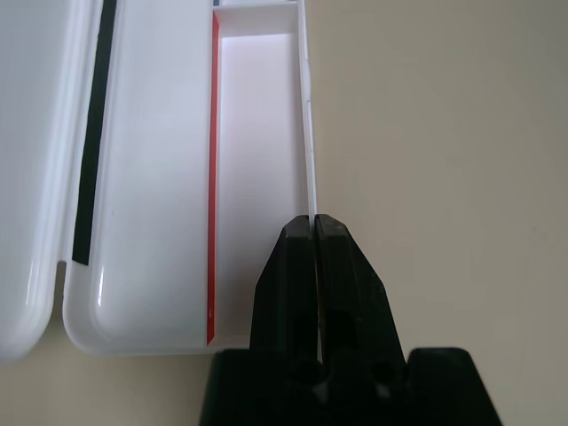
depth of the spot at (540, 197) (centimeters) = 13.0
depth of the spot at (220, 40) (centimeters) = 14.8
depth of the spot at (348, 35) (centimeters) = 15.3
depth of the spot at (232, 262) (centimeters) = 12.5
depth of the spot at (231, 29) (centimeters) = 14.8
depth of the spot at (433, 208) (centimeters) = 13.1
